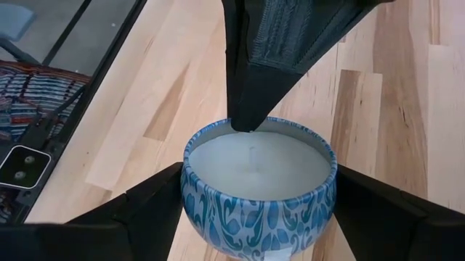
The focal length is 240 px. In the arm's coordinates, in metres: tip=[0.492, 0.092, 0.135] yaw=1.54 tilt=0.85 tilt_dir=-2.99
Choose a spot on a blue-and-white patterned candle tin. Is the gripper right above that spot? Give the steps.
Blue-and-white patterned candle tin: at (257, 223)
Spot straight below the gripper: (259, 170)
Error right in the picture ≈ 0.001 m
Error up in the picture ≈ -0.026 m
Picture right, in the arm's axes = (cos(yaw), sin(yaw)) = (cos(1.54), sin(1.54)) = (0.031, 1.000)
Picture up, in the arm's axes = (-sin(yaw), cos(yaw)) = (-1.000, 0.031)
Move = error right * picture right + error up * picture up = 0.001 * (0.031, 1.000) + (-0.026) * (-1.000, 0.031) = (0.026, 0.000) m
Goal = tip + move = (0.492, 0.092) + (0.026, 0.000) = (0.518, 0.092) m
Length of the move = sqrt(0.026^2 + 0.000^2) = 0.026 m
Lined up (within 0.02 m)? 0.026 >= 0.02, so no
